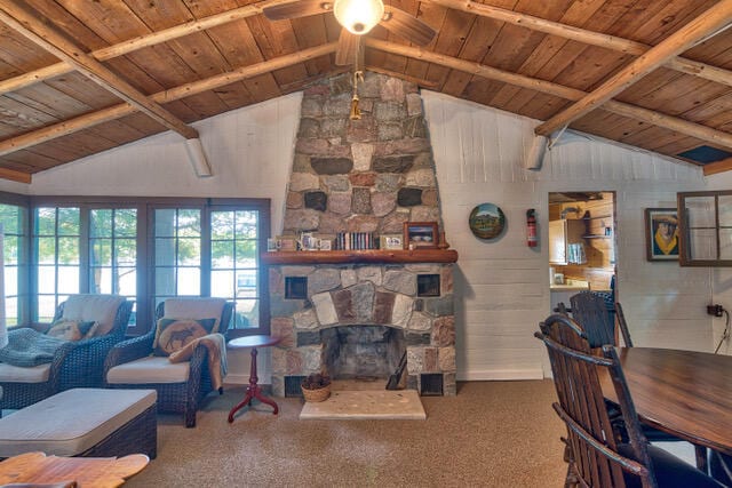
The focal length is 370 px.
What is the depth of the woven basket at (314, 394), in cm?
327.0
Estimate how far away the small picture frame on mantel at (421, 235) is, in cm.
371.7
